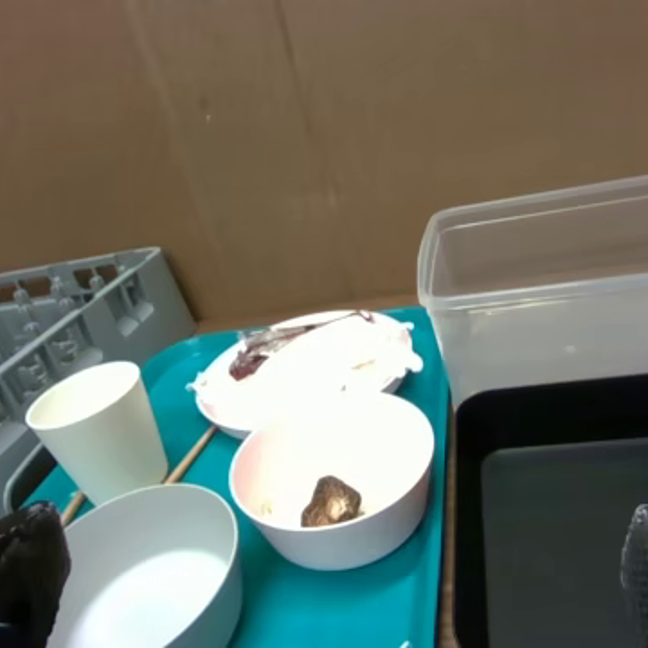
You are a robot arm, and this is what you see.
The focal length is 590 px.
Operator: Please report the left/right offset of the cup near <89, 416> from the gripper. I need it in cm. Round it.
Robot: From here, 16 centimetres left.
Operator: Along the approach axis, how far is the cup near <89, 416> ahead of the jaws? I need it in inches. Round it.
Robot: About 9 inches.
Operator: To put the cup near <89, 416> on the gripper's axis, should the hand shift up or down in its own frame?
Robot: Move down.
